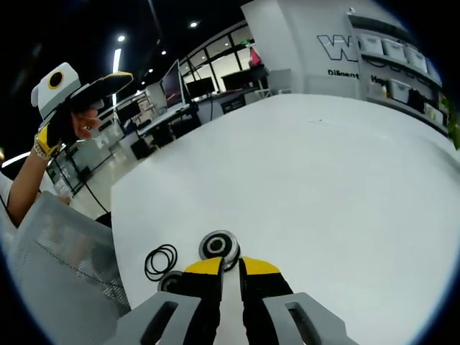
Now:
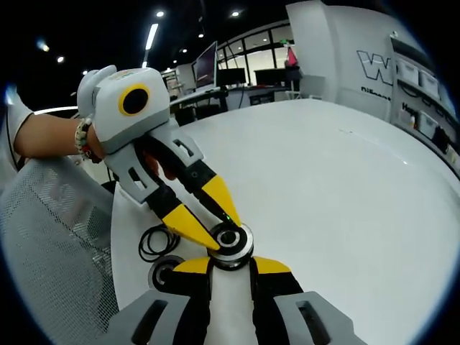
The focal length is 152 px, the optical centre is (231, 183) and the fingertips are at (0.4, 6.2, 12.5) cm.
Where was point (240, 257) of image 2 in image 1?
[230, 259]
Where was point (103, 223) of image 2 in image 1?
[107, 256]
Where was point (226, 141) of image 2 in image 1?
[203, 156]
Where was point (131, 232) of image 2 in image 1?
[135, 259]
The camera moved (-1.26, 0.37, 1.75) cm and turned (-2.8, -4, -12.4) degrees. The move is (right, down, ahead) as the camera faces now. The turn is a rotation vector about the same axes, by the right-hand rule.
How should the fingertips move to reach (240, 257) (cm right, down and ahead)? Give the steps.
Same point in image 1: (230, 259)
Lens distortion: too large to triangulate
Depth: about 11.0 cm
Right of the camera: about 0.7 cm
Down from the camera: about 5.9 cm
Offset = (right, down, depth) - fingertips = (0.7, 5.9, 11.0) - (0.4, 6.2, 12.5) = (0.3, -0.3, -1.5) cm
Would the fingertips close on that exact spot? yes
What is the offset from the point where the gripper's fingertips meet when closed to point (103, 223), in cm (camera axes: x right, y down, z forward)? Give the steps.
Same point in image 1: (107, 256)
Lens distortion: too large to triangulate
Depth: about 18.8 cm
Right of the camera: about -22.3 cm
Down from the camera: about 7.1 cm
Offset = (right, down, depth) - fingertips = (-22.3, 7.1, 18.8) - (0.4, 6.2, 12.5) = (-22.7, 0.9, 6.3) cm
Would the fingertips close on that exact spot? no
